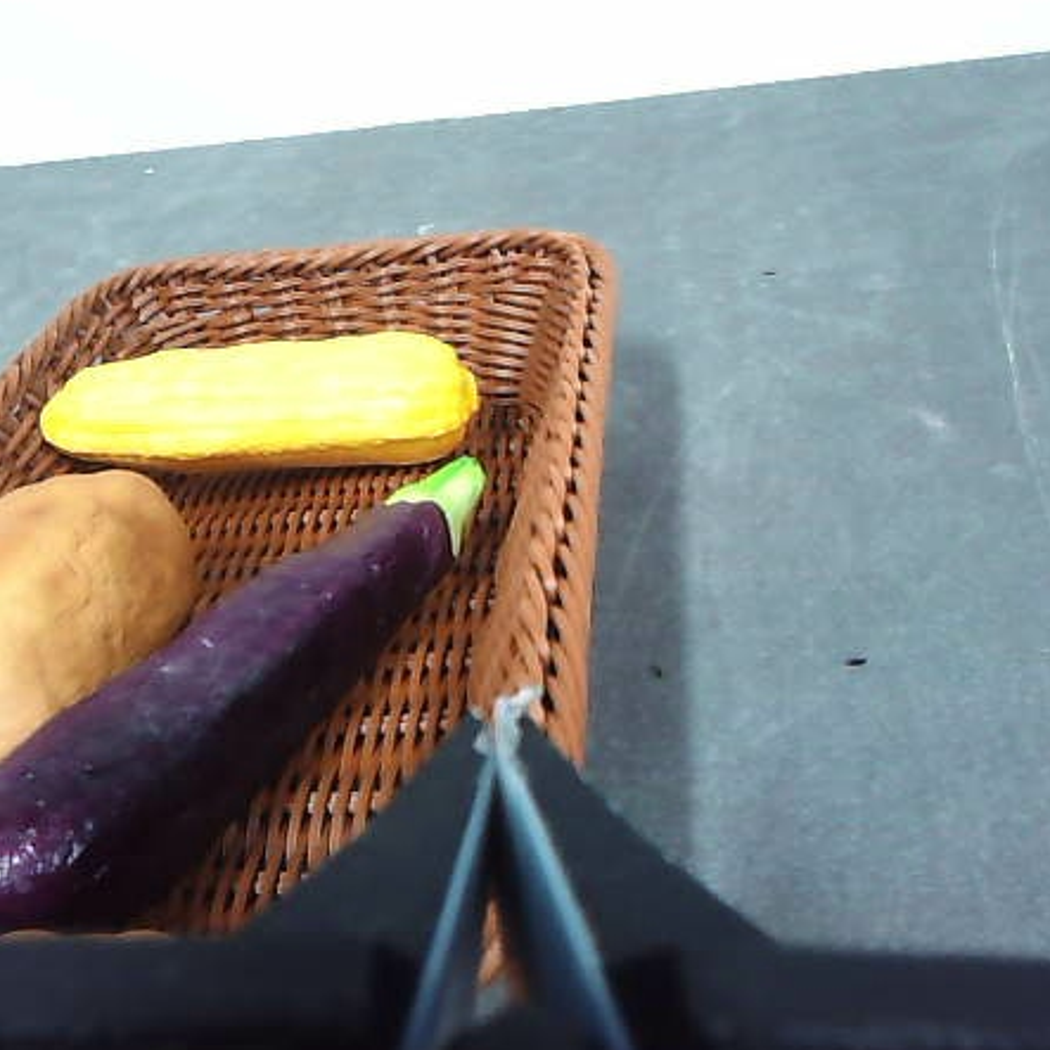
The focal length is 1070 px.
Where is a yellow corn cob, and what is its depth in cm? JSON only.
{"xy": [387, 397], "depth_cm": 32.8}
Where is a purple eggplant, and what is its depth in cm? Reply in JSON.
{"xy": [81, 828], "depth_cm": 20.3}
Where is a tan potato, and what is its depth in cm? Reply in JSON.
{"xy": [67, 581], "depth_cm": 24.6}
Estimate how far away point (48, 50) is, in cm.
69.2
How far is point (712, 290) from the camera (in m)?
0.459
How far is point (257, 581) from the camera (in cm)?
26.8
